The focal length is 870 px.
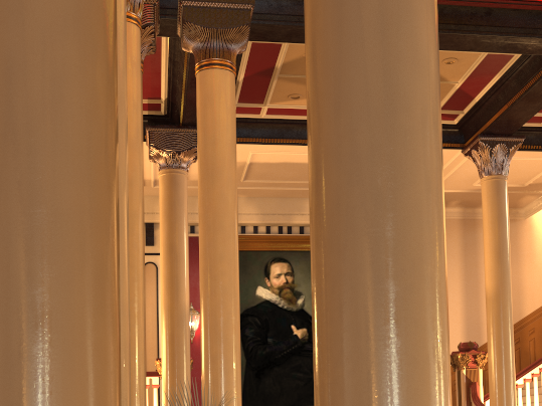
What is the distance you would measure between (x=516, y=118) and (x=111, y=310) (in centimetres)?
982

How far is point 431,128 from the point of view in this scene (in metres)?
2.24

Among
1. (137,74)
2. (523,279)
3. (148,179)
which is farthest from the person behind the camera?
(523,279)

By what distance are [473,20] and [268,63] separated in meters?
2.43

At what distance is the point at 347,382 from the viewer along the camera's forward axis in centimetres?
205

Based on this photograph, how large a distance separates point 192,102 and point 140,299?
4125mm

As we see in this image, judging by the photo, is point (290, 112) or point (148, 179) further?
point (148, 179)

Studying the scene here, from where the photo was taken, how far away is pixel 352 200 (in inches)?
84.6

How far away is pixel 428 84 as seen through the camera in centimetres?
226

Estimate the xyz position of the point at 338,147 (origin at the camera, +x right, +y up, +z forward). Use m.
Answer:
(0.16, 0.13, 2.20)

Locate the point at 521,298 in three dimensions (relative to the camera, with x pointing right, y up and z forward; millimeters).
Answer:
(4928, -1839, 16839)

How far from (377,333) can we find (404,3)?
2.69 feet

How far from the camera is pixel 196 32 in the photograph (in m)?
8.24

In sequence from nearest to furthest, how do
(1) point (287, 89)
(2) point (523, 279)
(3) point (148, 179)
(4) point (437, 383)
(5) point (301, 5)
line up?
(4) point (437, 383), (5) point (301, 5), (1) point (287, 89), (3) point (148, 179), (2) point (523, 279)

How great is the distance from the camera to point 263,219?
1595cm

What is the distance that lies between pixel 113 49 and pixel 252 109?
9376mm

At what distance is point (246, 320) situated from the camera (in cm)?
1579

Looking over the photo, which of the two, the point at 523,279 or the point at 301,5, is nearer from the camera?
the point at 301,5

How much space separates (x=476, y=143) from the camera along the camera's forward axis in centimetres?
1186

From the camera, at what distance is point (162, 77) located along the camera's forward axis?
34.8 ft

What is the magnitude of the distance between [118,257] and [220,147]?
5.90 m

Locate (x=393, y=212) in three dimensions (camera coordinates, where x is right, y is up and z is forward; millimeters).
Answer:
(295, -23, 2122)

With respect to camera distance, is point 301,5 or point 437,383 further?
point 301,5
